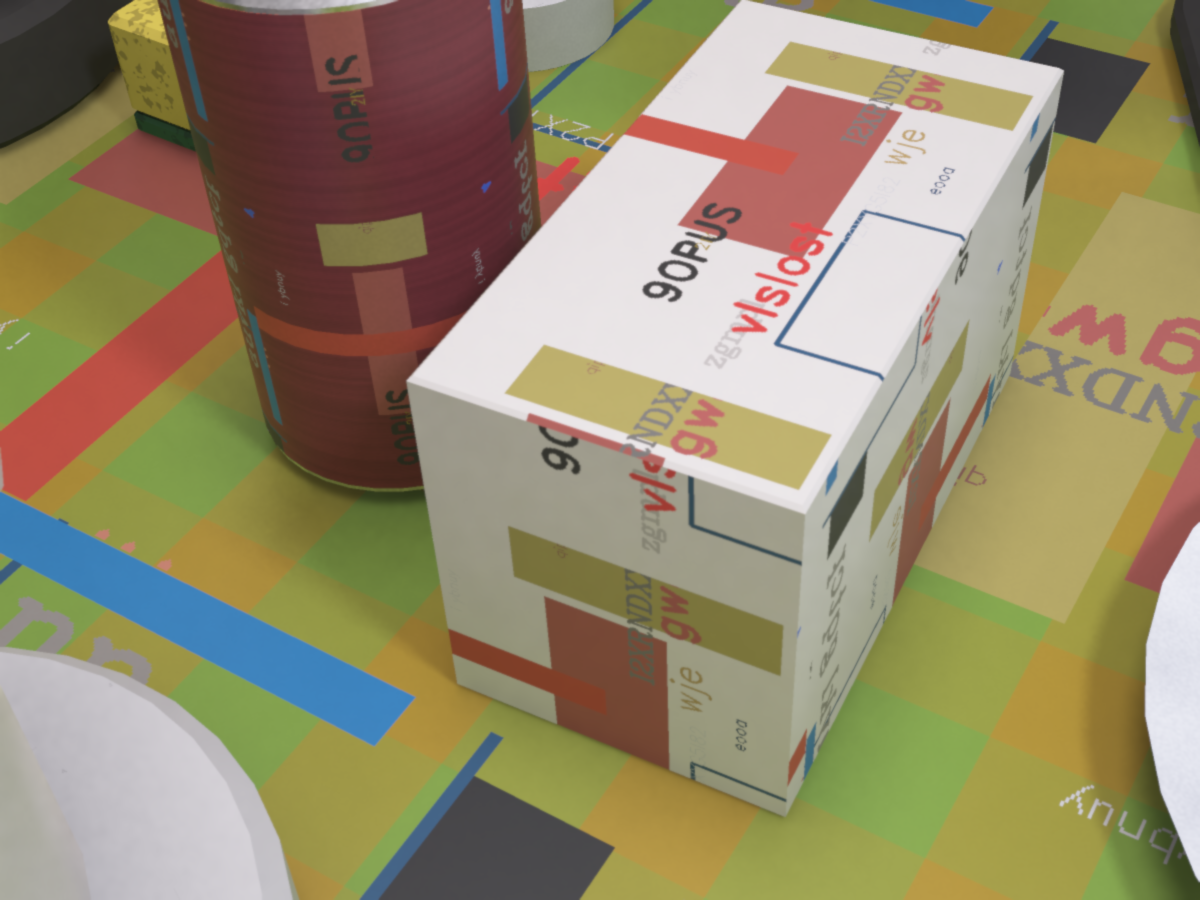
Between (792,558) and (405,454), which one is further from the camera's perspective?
(405,454)

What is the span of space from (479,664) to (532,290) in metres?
0.07

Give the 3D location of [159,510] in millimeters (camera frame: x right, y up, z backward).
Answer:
(-95, -13, -354)

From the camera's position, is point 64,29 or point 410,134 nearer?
point 410,134

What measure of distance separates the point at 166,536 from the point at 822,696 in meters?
0.15

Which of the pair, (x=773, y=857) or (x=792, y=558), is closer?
(x=792, y=558)

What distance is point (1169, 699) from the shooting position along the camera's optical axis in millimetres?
287

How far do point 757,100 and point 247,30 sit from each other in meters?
0.10

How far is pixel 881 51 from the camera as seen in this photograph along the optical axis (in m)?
0.32

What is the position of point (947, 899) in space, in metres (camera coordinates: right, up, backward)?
(0.059, -0.077, -0.280)

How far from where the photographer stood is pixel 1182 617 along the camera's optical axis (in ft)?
0.98

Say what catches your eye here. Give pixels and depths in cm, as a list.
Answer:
- box (734, 391): 25.5 cm

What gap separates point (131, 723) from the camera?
0.887 ft

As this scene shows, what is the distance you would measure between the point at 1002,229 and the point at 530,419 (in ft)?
0.36

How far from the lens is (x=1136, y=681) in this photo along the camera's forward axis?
31.1 centimetres

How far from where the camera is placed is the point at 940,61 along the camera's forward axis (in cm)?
32.0

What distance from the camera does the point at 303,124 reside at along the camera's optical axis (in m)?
0.28

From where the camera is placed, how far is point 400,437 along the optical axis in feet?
1.11
